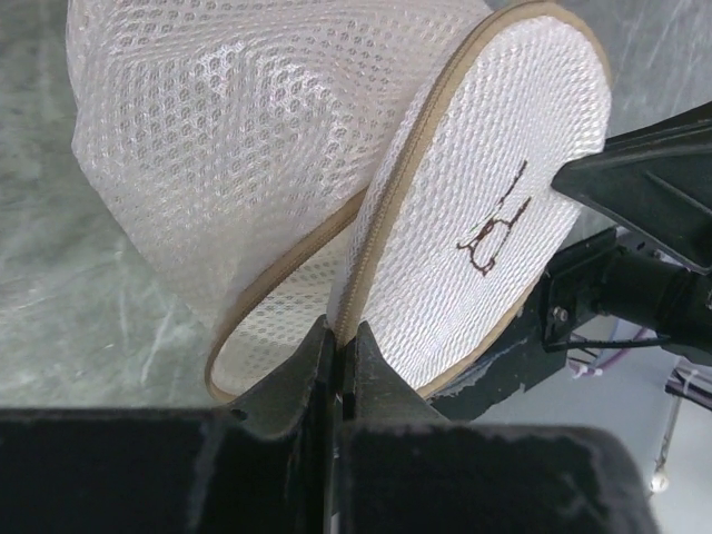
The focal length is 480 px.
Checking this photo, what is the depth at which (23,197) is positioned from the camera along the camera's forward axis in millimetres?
178

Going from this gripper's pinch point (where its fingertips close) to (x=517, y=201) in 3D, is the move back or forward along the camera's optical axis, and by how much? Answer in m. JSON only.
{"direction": "forward", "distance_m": 0.043}

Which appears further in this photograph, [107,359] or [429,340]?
[107,359]

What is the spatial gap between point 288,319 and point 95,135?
0.080 m

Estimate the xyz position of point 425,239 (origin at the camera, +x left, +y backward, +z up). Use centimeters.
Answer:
(-2.2, -15.2, 0.9)

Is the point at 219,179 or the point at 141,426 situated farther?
the point at 219,179

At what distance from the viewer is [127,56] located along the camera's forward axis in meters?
0.133

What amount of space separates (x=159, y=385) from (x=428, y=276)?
14.6cm

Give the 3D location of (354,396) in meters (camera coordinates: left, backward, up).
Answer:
(0.000, -0.085, -0.023)

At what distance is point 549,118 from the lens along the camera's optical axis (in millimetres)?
175

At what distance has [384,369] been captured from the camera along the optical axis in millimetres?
99

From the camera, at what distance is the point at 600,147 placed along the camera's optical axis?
7.91 inches

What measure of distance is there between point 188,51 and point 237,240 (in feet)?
0.177

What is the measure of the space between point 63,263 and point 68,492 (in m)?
0.188

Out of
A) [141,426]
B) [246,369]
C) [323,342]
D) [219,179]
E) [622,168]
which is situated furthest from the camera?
[622,168]

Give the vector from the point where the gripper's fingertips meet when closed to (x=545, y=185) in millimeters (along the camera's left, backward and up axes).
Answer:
(-84, -55, 53)

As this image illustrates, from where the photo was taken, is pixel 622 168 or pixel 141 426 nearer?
pixel 141 426

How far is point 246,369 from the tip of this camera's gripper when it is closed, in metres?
0.047

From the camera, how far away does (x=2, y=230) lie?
0.177m

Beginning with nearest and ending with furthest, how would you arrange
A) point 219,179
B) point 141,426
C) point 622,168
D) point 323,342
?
point 141,426
point 323,342
point 219,179
point 622,168

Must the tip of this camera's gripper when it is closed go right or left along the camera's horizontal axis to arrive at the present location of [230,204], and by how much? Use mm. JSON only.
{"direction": "left", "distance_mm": 34}

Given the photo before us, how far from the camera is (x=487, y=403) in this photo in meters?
0.401

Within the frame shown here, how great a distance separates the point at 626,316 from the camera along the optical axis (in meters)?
0.428

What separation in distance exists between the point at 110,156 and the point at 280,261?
5.8cm

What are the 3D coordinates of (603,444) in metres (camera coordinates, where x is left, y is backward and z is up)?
(-0.017, -0.033, -0.012)

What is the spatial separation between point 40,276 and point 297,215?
0.386ft

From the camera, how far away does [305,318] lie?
0.159 meters
